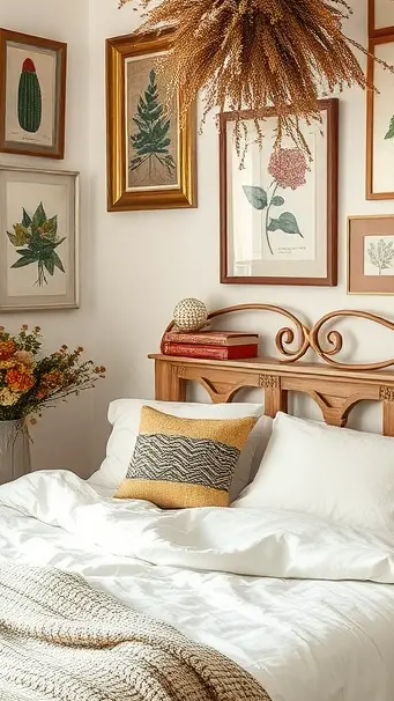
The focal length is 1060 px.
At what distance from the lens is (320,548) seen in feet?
8.68

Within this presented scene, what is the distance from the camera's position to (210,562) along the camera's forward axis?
8.80 feet

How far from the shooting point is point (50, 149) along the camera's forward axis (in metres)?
4.22

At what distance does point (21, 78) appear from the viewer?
13.4 feet

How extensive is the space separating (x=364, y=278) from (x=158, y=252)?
997 millimetres

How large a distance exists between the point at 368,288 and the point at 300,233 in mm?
335

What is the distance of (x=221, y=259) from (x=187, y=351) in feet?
1.19

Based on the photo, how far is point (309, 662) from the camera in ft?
7.01

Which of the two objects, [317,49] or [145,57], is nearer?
[317,49]

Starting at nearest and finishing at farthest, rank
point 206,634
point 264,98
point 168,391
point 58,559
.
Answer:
point 206,634 < point 58,559 < point 264,98 < point 168,391

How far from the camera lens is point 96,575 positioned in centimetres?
265

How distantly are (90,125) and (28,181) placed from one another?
16.2 inches

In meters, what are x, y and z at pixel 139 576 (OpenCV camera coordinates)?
(-0.14, 0.57, 2.65)

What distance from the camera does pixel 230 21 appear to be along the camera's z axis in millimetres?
3177

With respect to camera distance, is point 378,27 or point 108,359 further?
point 108,359

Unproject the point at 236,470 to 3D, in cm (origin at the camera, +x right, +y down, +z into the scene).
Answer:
(12, 38, 332)

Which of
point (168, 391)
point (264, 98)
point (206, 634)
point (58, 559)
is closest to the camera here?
point (206, 634)

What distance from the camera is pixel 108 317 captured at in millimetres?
4358

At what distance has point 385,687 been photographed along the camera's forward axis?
2264 millimetres

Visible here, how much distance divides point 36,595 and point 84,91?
2.53 m

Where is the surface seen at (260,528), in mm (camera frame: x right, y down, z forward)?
(168, 470, 2787)

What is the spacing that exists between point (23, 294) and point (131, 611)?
6.85 feet

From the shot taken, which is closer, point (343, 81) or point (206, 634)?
point (206, 634)
